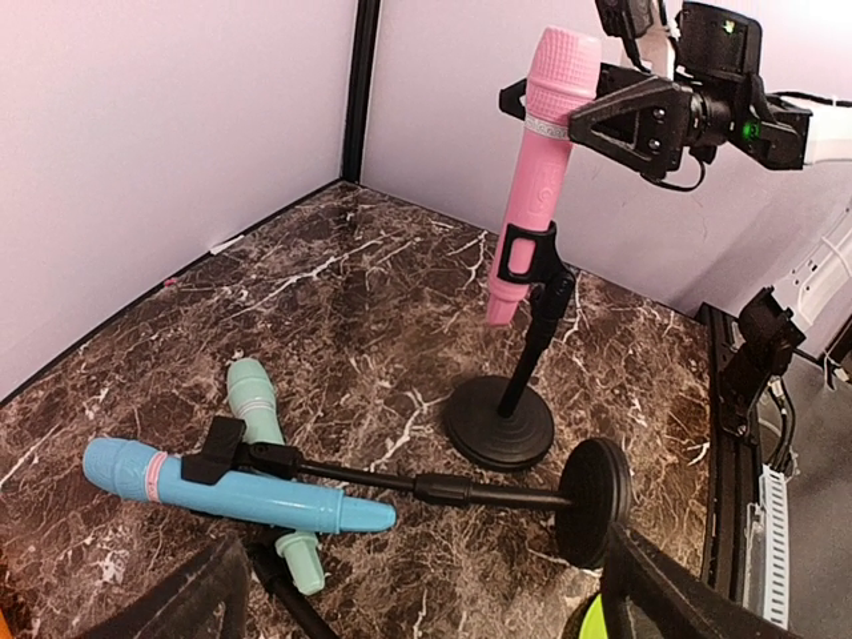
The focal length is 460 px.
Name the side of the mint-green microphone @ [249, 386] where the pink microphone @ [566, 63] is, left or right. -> right
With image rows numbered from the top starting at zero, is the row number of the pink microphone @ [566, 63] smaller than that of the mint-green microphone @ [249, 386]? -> yes
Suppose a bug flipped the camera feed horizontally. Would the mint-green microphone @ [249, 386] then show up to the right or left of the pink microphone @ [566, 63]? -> right
